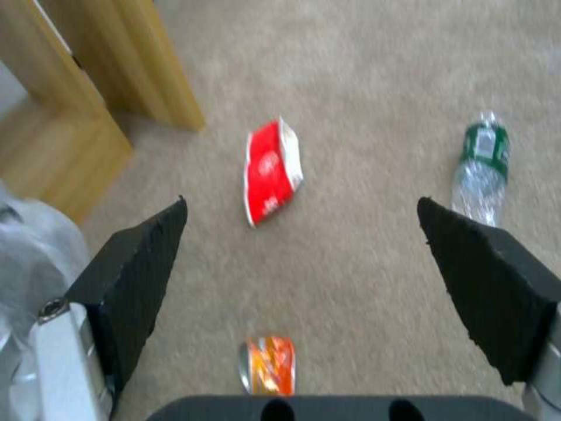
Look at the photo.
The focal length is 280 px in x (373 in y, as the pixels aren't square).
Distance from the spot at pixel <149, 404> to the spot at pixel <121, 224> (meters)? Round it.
0.31 meters
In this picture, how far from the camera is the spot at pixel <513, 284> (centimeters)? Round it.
8 centimeters
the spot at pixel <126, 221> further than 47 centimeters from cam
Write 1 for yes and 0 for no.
1
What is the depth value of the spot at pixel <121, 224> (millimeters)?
611 millimeters
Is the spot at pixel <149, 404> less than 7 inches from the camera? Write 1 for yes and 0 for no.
0
